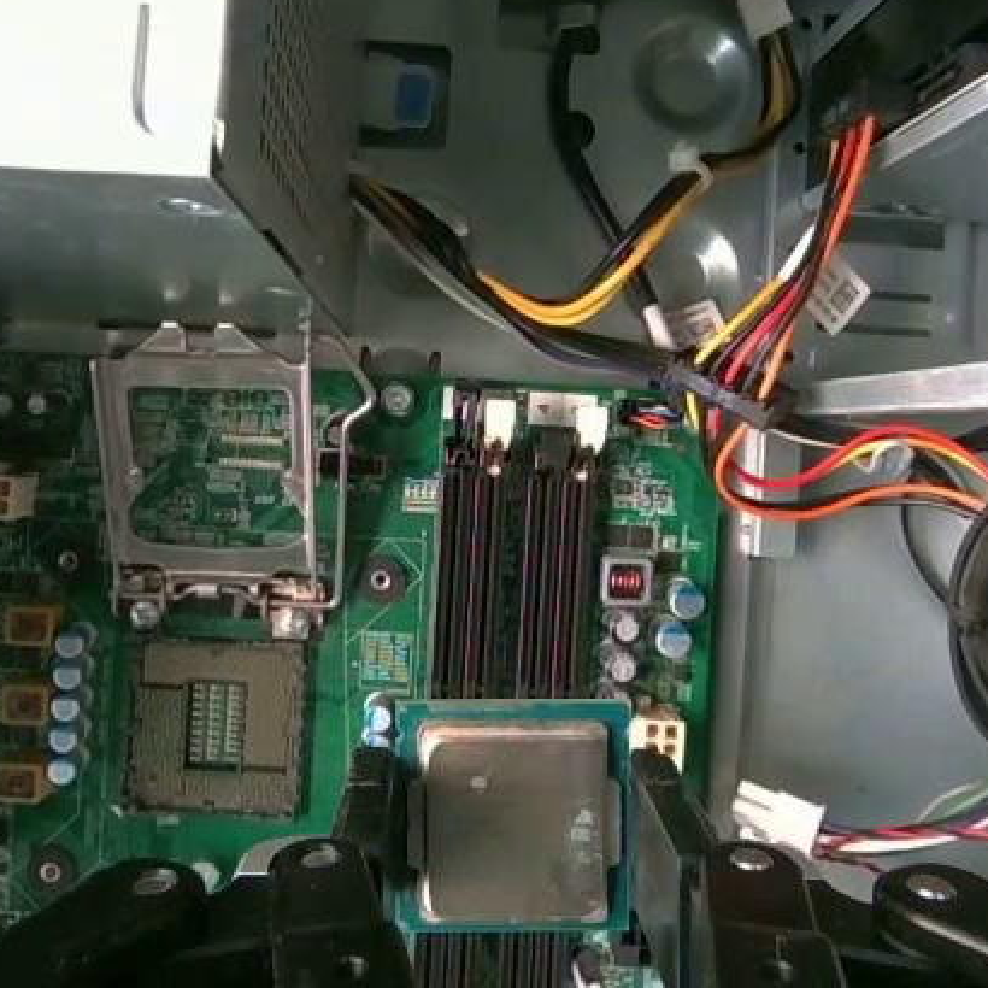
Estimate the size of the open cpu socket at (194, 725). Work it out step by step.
Physical size ~ 4.1 cm
Opposite edges: (133, 722), (304, 731)
Size in pixels = sqrt((304 - 133)**2 + (731 - 722)**2) = 171 px
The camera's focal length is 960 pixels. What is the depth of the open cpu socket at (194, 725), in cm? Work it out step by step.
Distance = focal length * physical size / size in pixels = 960 * 4.1 / 171 = 23.0 cm
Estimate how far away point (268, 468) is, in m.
0.23
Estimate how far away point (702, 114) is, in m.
0.24
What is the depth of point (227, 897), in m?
0.11
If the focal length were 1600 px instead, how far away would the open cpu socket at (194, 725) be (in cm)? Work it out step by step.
Distance = focal length * physical size / size in pixels = 1600 * 4.1 / 171 = 38.4 cm
